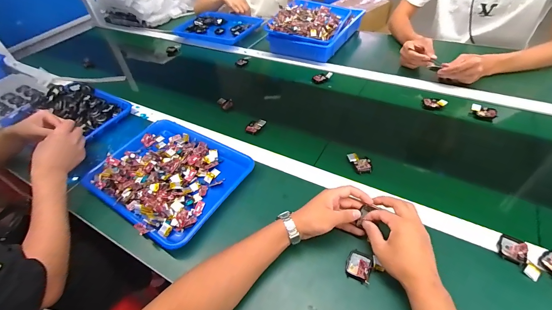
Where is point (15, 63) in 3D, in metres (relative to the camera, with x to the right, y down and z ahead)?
(-1.030, -0.364, 1.095)

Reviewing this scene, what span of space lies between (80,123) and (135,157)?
24.5 cm

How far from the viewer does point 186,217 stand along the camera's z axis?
0.539 meters

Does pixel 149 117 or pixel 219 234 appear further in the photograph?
pixel 149 117

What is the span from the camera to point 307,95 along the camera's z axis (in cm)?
143.4

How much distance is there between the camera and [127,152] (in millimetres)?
660

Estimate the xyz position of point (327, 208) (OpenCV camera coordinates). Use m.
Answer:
(0.086, 0.088, 0.459)

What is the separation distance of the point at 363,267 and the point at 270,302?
156 millimetres

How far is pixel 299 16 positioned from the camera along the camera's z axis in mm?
998

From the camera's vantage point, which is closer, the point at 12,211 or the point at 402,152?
the point at 12,211

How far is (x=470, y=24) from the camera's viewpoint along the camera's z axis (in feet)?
2.934

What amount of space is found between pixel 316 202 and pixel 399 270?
15.5cm

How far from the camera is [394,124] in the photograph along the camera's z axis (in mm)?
1310

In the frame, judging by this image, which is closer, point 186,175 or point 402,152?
point 186,175

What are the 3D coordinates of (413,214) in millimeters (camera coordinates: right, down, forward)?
(209, 91, 420)

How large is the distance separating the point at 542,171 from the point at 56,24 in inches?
90.43

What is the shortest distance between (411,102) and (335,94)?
56.1 cm

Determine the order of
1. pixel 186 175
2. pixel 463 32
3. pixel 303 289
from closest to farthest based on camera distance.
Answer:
pixel 303 289, pixel 186 175, pixel 463 32

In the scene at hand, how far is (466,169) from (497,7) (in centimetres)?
58.3

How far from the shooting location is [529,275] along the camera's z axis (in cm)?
41.2

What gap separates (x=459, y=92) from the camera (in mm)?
711

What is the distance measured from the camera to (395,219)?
412mm

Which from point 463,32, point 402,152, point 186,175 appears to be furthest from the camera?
point 402,152
